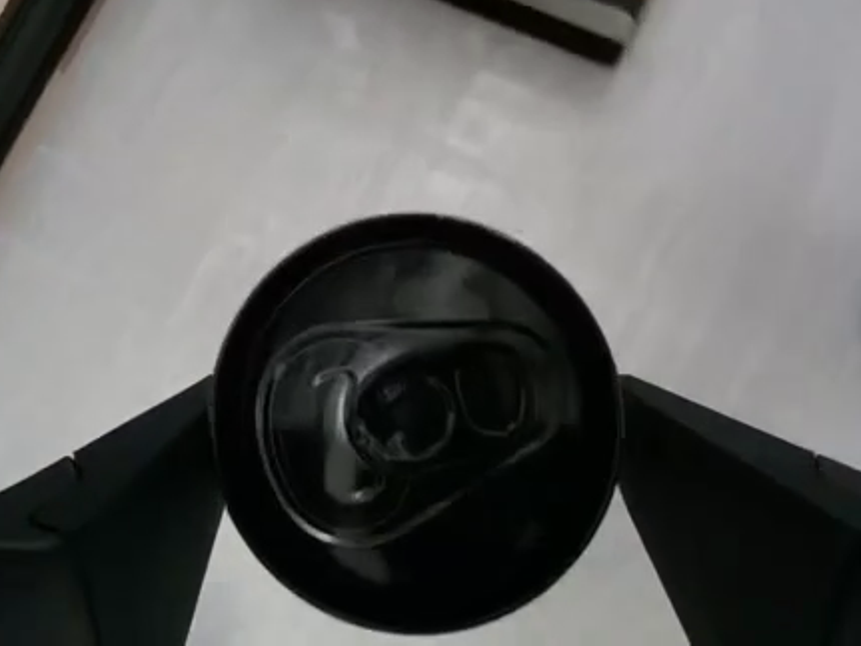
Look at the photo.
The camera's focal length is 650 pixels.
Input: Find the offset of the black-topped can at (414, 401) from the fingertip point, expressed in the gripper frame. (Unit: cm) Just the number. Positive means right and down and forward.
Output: -0.2, -0.4, -0.5
